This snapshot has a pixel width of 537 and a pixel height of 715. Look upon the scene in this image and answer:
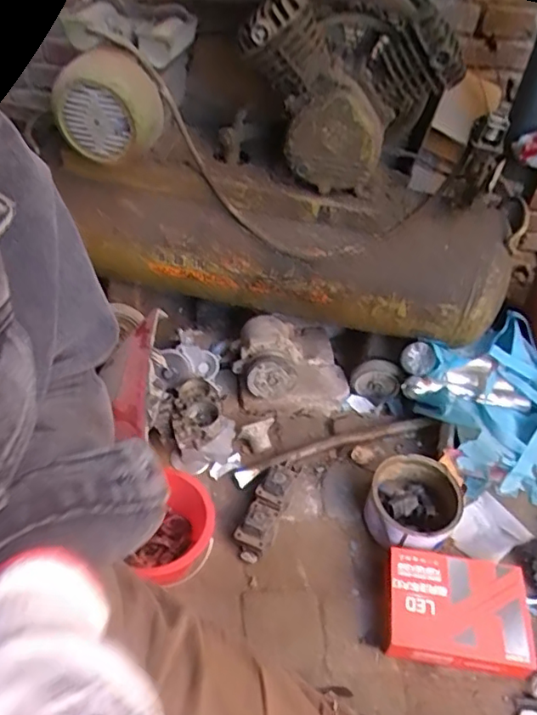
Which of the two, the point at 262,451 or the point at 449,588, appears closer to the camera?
the point at 449,588

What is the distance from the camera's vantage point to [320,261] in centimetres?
100.0

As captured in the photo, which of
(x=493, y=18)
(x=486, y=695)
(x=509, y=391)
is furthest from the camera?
(x=509, y=391)

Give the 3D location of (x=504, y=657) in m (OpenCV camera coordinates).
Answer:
(0.339, 0.432, 0.818)

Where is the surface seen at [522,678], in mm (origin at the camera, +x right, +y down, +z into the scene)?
(371, 470, 832)

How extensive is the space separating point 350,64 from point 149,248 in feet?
1.514

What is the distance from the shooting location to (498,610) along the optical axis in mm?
860

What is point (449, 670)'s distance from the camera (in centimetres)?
84.7

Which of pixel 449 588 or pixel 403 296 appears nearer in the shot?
pixel 449 588

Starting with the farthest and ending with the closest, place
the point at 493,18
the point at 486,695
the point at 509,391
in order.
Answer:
the point at 509,391
the point at 493,18
the point at 486,695

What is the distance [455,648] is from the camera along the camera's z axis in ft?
2.707

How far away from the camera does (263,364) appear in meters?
1.072

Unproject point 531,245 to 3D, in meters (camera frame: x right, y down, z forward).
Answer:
(0.738, -0.313, 1.596)

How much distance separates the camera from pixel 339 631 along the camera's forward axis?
87.5 cm

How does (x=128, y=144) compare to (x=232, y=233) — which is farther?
(x=232, y=233)

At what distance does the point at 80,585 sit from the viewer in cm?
26.5

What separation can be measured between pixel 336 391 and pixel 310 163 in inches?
18.64

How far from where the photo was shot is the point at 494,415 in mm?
1118

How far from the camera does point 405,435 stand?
45.02 inches

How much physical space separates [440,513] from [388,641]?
23.8 cm

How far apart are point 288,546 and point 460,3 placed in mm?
970

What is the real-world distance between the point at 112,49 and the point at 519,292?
3.686ft

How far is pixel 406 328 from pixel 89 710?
95.2cm
